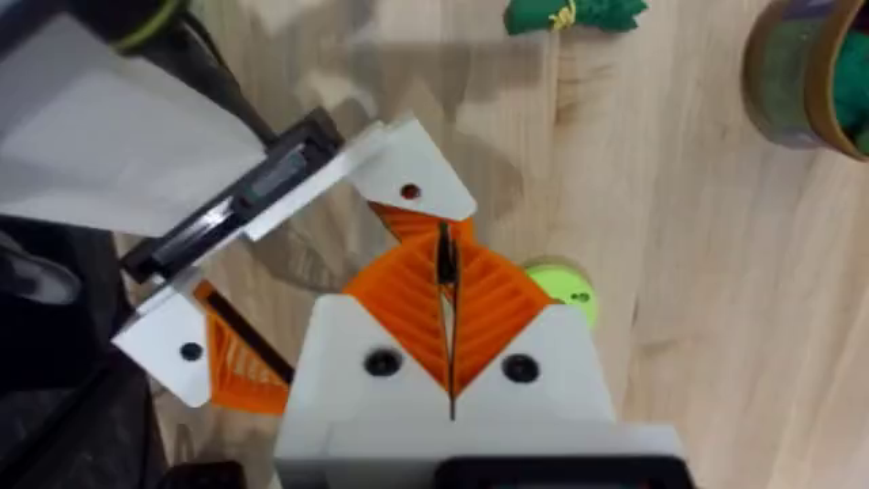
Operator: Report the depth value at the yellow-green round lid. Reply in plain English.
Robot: From where the picture was taken, the yellow-green round lid is about 42.9 centimeters away.
